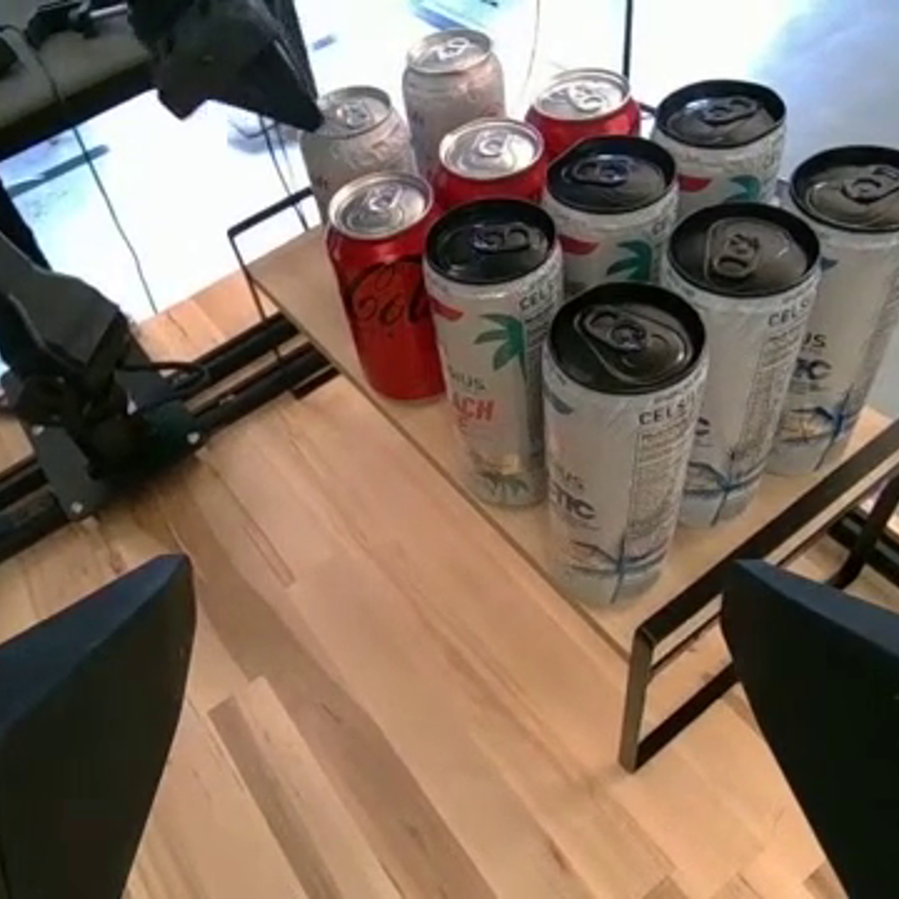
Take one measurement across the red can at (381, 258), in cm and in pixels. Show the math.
True span ≈ 12.6 cm
Opposite edges: (376, 176), (390, 398)
Span in the image = √((390 − 376)² + (398 − 176)²) = 222 px
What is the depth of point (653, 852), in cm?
45.0
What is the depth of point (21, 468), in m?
0.694
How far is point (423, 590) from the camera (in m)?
0.577
